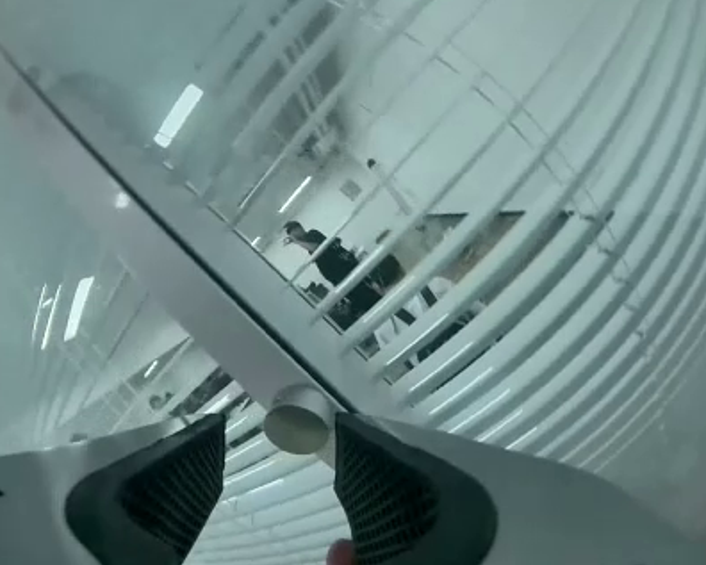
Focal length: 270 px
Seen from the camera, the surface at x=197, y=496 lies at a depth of 7 cm.
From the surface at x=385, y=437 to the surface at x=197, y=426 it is 7 cm.
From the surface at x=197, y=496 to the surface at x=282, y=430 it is 4 cm.
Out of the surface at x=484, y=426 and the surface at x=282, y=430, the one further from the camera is the surface at x=484, y=426.
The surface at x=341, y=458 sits 10 cm from the camera.
